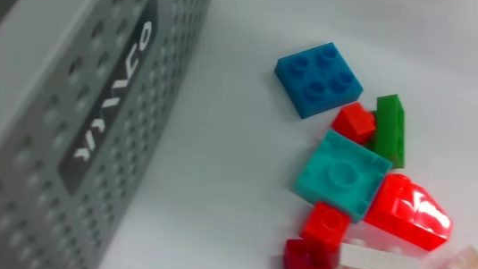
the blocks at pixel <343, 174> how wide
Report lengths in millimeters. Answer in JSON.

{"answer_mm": 31}

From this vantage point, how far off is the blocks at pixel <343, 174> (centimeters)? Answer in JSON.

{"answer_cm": 24}

